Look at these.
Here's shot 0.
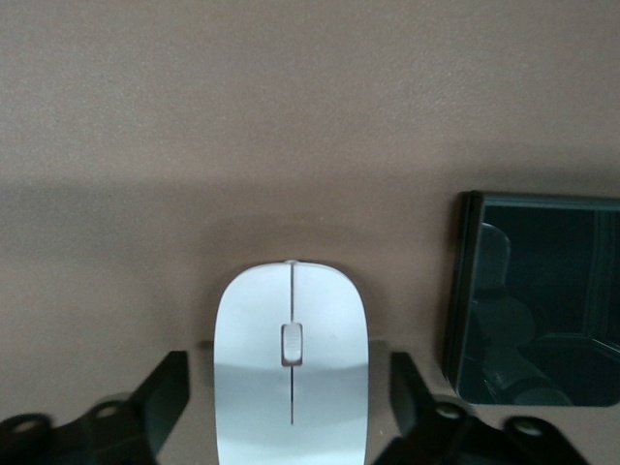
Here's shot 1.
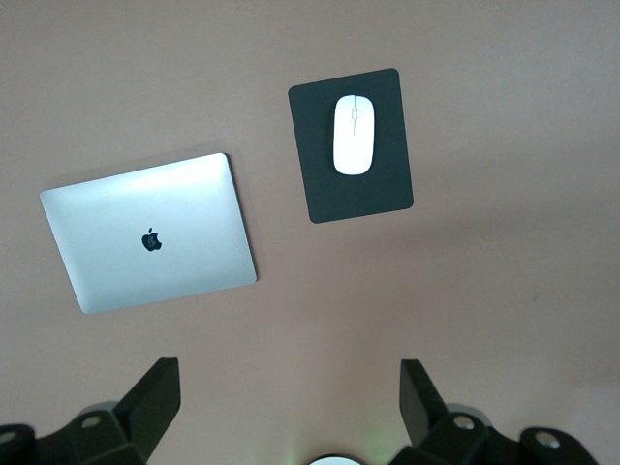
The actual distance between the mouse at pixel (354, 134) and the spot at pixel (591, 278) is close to 46.2 centimetres.
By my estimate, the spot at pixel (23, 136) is 57.3 centimetres from the camera.
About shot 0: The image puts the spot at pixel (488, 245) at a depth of 13.5 centimetres.
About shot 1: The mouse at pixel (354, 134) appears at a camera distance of 54.1 centimetres.
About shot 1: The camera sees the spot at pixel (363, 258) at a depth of 61.2 centimetres.
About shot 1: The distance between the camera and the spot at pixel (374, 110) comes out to 55.9 centimetres.
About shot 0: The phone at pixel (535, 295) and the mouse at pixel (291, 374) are 9.5 centimetres apart.
